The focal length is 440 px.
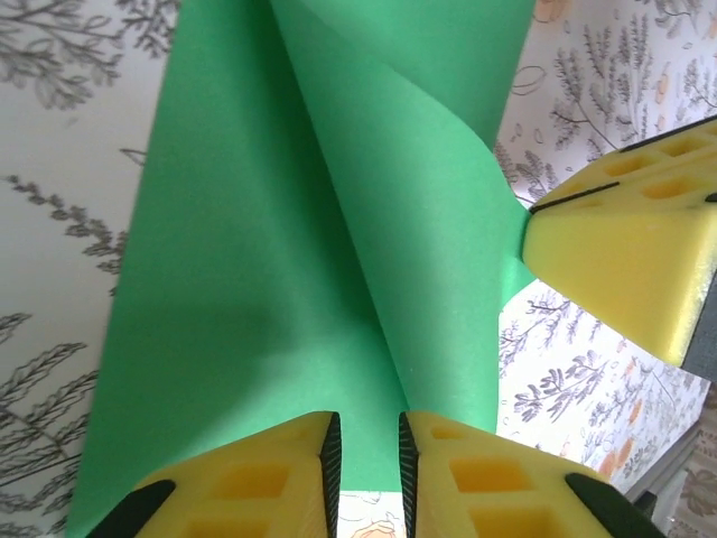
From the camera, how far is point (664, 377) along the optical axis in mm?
378

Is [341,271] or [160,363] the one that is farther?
[341,271]

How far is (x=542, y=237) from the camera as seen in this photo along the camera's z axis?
0.10m

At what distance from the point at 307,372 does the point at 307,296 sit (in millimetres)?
20

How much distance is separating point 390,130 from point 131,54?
4.6cm

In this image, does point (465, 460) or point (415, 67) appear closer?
point (465, 460)

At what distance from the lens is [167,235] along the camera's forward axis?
80 millimetres

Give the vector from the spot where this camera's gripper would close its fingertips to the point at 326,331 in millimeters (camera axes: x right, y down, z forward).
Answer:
(-11, -19, 14)

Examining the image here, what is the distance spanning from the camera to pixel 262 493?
7.0 cm

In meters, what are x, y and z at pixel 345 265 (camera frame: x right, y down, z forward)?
(-0.004, -0.001, 0.106)

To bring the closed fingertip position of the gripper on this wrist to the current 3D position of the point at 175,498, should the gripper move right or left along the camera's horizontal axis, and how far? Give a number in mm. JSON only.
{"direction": "left", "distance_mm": 27}

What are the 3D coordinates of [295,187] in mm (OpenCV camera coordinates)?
(-14, -18, 94)

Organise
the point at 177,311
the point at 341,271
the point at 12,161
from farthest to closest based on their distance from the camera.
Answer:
the point at 341,271
the point at 177,311
the point at 12,161

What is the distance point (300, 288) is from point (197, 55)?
0.167 feet

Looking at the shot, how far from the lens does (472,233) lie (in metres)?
0.10

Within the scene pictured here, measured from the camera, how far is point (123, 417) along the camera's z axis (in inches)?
3.28

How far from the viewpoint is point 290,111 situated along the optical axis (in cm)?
8.9

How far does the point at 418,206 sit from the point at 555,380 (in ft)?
0.55

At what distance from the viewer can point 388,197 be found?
3.53 inches

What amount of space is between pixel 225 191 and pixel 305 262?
2.4 cm

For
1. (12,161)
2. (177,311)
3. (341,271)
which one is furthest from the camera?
(341,271)

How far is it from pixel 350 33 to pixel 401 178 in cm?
3.5

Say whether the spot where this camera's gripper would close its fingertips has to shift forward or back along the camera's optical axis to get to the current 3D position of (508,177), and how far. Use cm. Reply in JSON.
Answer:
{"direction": "forward", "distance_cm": 5.2}

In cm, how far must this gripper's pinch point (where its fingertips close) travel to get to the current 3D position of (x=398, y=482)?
5.6

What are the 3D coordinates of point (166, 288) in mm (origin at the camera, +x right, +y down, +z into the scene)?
(-37, 4, 82)

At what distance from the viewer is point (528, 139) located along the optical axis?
0.486 ft
